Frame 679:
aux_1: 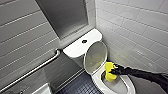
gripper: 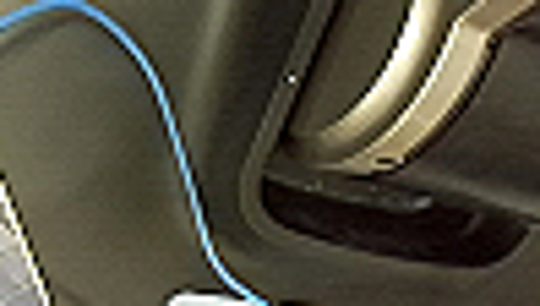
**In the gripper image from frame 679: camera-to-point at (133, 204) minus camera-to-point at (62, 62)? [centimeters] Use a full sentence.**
The depth of the point at (133, 204) exceeds that of the point at (62, 62) by 3.4 centimetres.

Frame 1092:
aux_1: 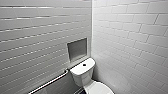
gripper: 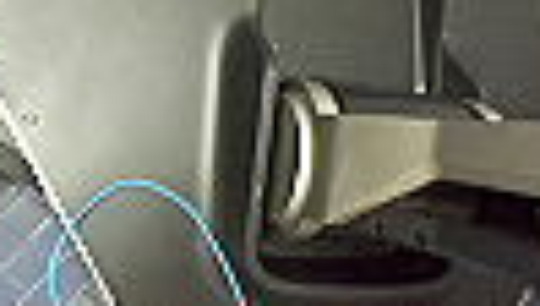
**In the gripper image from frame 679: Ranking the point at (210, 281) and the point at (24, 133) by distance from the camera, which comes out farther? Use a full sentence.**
Between the point at (210, 281) and the point at (24, 133), the more distant from the lens is the point at (210, 281).

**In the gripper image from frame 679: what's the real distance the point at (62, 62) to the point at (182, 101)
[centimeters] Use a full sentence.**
distance from the point at (62, 62) to the point at (182, 101) is roughly 5.9 centimetres

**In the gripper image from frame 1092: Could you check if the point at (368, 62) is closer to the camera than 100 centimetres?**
Yep.

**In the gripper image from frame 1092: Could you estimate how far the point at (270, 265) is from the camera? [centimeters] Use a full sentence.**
The point at (270, 265) is at a depth of 43.6 centimetres.

